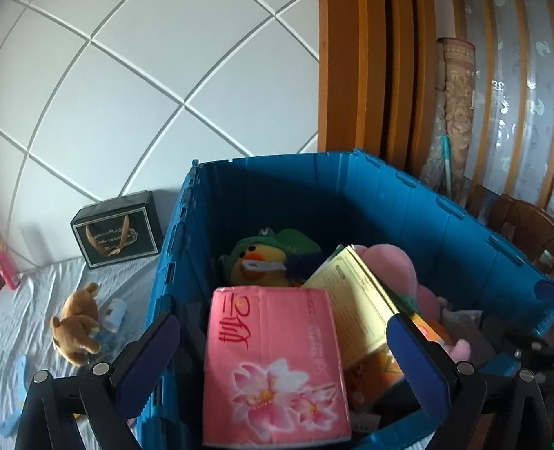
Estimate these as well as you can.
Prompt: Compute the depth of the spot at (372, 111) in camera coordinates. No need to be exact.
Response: ~0.72 metres

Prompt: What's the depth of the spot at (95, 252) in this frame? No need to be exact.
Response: ~0.64 metres

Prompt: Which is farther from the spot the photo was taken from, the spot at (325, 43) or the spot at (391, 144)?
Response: The spot at (391, 144)

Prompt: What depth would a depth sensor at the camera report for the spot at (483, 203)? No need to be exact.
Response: ~1.05 metres

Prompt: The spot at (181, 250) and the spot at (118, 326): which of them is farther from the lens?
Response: The spot at (118, 326)

